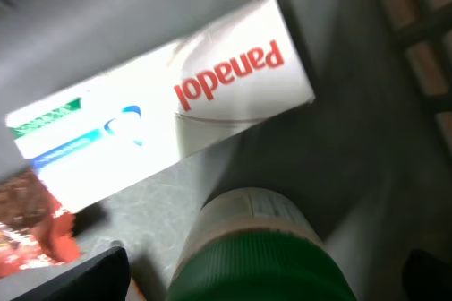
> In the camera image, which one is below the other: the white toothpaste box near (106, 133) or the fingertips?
the fingertips
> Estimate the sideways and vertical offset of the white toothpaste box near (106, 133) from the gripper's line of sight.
left by 0.064 metres; up by 0.030 metres
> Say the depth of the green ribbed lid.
0.076 metres
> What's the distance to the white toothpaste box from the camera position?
0.119 metres
